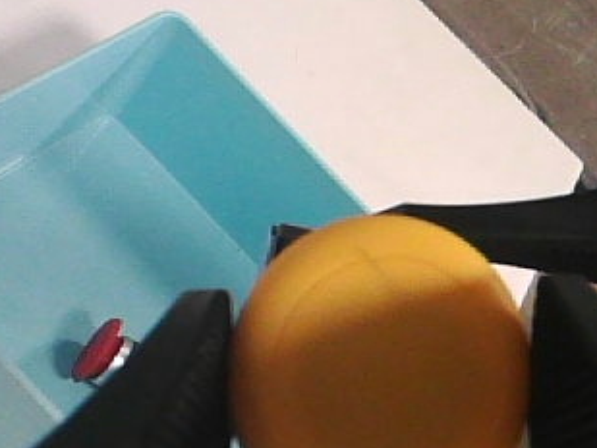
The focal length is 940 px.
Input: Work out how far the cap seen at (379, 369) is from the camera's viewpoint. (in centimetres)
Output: 10.9
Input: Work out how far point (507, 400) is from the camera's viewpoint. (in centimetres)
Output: 11.2
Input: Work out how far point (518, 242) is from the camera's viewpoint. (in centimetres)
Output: 19.1
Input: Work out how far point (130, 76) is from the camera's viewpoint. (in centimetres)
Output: 62.0
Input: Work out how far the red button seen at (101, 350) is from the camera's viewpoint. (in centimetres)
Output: 53.6
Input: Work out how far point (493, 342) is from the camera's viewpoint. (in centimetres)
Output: 11.2
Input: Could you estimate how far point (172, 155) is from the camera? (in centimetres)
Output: 65.4
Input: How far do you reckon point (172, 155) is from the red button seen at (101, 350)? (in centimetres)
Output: 16.4
